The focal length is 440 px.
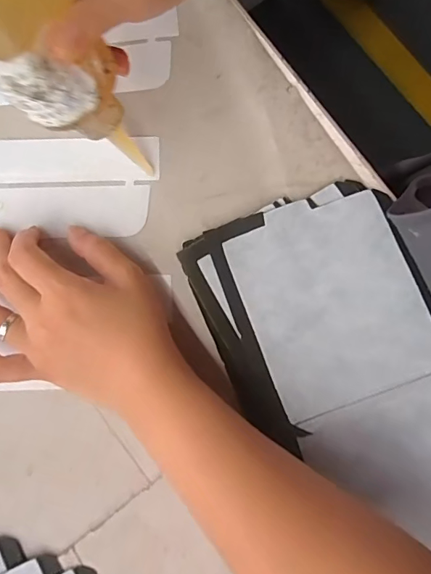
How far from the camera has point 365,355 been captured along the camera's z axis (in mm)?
292

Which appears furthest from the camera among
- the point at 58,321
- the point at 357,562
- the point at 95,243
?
the point at 95,243

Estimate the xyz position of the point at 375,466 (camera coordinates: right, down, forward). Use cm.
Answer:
(9.4, 9.9, 29.9)

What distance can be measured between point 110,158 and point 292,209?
12.9cm

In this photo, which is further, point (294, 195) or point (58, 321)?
point (294, 195)

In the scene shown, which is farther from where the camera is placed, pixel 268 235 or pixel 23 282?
pixel 268 235

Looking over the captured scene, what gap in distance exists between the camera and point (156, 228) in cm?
29.4

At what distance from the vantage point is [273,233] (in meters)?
0.286

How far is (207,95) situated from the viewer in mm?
286

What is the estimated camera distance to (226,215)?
0.967 feet

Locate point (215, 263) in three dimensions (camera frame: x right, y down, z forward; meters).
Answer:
(-0.001, -0.019, 0.288)

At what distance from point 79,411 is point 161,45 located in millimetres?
252

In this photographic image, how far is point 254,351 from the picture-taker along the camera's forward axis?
0.293 m

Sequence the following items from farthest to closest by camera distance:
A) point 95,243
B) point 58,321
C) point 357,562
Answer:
point 95,243 > point 58,321 > point 357,562

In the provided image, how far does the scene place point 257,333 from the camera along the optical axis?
0.293m

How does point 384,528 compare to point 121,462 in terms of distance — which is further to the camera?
point 121,462

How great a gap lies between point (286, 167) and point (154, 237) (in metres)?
0.102

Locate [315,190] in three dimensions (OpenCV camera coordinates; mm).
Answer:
(67, -68, 291)

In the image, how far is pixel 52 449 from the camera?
0.298m

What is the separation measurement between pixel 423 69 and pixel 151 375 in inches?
44.19

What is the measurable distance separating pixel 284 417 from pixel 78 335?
132mm

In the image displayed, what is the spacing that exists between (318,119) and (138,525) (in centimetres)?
28.0

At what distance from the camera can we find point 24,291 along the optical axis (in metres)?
0.255
